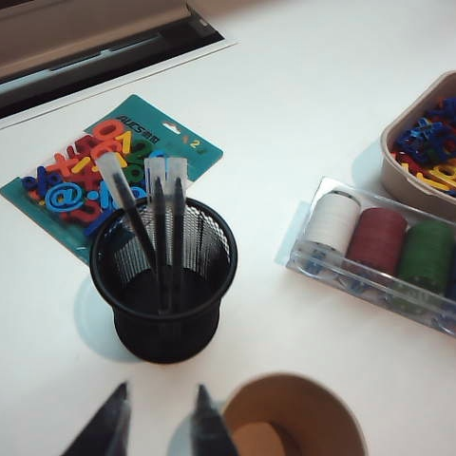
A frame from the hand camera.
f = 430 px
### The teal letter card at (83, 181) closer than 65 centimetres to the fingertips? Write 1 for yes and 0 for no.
1

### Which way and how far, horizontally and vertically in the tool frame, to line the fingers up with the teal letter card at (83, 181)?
left 10.6 centimetres, down 7.6 centimetres

